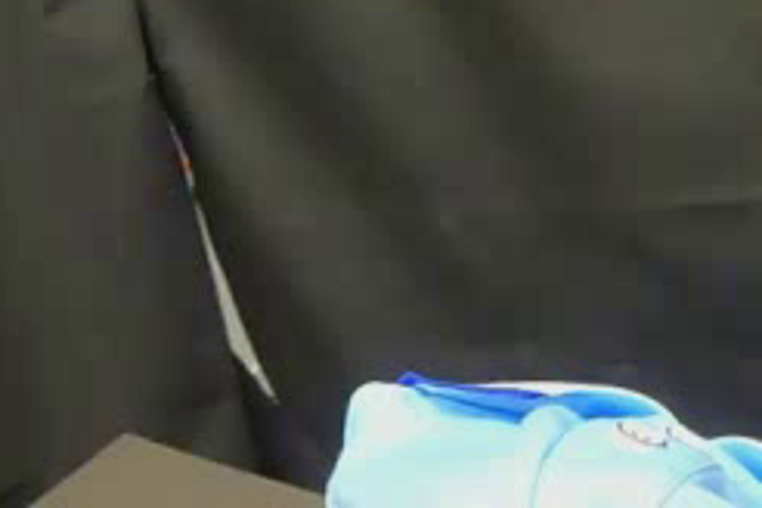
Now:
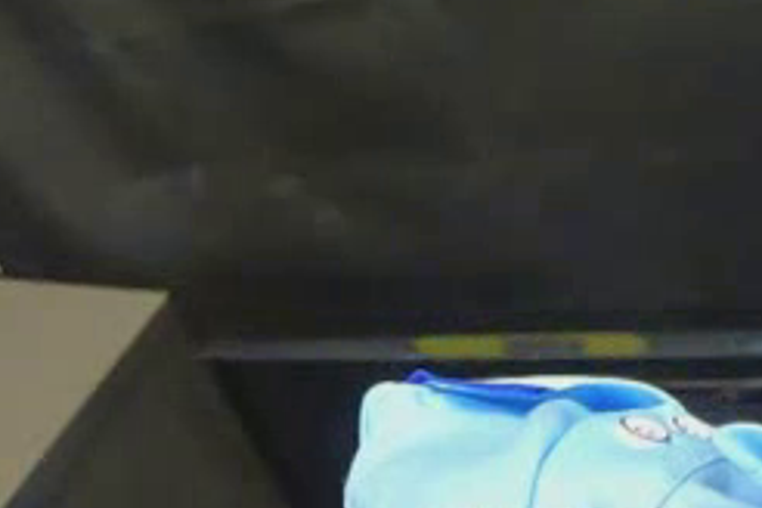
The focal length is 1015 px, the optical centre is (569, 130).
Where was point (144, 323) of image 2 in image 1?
out of view
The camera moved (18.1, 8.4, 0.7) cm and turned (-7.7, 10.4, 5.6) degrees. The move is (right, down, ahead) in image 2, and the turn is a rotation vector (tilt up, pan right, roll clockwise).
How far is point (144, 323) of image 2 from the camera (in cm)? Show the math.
Match in image 1: out of view, so can't triangulate
Depth ≈ 39.6 cm
